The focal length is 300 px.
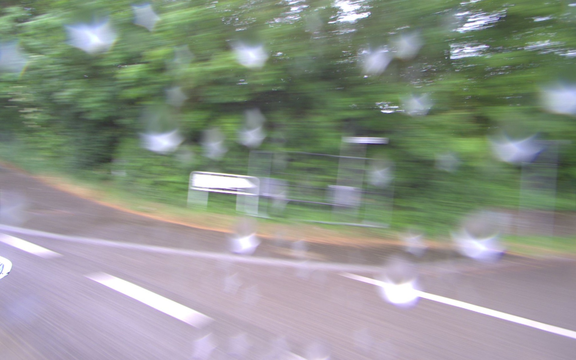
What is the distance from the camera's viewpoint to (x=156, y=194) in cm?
911

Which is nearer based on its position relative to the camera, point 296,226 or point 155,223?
point 155,223

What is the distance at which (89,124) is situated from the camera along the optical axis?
11.1 m

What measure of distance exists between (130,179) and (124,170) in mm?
468

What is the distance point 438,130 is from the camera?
322 inches

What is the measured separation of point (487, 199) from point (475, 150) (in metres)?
1.94

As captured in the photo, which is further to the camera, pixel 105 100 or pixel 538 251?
pixel 105 100

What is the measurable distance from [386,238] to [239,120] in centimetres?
490

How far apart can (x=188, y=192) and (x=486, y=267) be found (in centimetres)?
769

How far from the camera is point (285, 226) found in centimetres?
781

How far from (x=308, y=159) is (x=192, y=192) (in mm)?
3501

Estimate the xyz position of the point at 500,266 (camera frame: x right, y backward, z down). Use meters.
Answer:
(4.62, -6.48, 1.65)

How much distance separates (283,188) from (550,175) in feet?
35.3

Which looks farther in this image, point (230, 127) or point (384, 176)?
point (384, 176)

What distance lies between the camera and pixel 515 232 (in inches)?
380

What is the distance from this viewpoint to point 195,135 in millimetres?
10632

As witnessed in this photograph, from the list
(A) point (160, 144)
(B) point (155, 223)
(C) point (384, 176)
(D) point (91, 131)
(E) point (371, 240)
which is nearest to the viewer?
(B) point (155, 223)

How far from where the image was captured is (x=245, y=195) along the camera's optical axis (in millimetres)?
8520

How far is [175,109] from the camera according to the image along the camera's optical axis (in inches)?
338

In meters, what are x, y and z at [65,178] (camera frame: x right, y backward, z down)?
(-8.19, -10.86, -0.34)

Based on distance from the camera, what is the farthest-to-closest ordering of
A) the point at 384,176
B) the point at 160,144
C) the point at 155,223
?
the point at 160,144, the point at 384,176, the point at 155,223

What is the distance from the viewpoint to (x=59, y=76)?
9878 millimetres

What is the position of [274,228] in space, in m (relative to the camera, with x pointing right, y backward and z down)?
(-0.38, -7.62, 1.00)
